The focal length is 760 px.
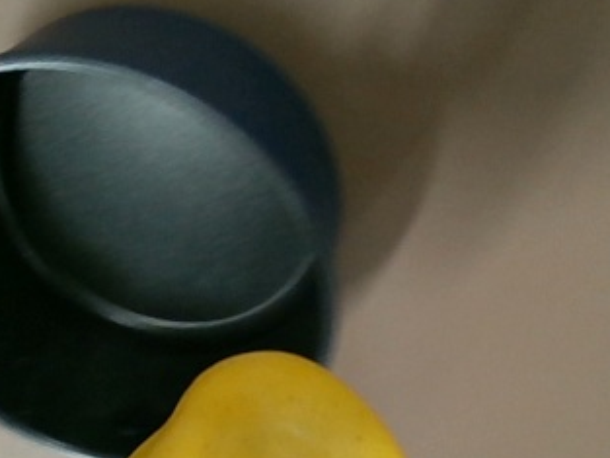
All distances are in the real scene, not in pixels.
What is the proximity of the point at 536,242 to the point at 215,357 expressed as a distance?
0.507 ft

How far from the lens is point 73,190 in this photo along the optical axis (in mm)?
336

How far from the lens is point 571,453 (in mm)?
376

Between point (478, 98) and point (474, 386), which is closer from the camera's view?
point (478, 98)

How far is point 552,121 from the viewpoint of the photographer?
0.298 meters

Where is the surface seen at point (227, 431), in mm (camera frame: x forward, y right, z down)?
(141, -15, 39)

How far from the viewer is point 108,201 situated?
33.7 cm

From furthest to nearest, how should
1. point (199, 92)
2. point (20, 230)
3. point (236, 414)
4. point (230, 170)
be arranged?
point (20, 230), point (230, 170), point (199, 92), point (236, 414)

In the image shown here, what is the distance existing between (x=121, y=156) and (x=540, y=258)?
185 mm

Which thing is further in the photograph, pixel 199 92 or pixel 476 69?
pixel 476 69

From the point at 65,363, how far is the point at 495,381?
0.203 meters

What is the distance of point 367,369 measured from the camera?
1.210 ft

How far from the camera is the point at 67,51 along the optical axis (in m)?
0.220

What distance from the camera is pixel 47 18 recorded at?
0.307 meters

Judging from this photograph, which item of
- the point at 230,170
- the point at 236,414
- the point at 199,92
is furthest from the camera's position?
the point at 230,170

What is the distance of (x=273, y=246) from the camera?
336 millimetres

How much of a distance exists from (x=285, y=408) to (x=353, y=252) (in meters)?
0.196

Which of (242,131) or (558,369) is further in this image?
(558,369)

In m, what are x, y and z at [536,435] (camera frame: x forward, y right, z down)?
(0.373, 0.117, 0.104)

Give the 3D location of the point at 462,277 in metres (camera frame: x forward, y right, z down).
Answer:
(0.336, 0.070, 0.022)

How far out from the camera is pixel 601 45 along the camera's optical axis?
0.282 meters

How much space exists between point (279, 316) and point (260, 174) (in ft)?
0.225

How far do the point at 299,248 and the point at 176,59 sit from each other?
0.395ft
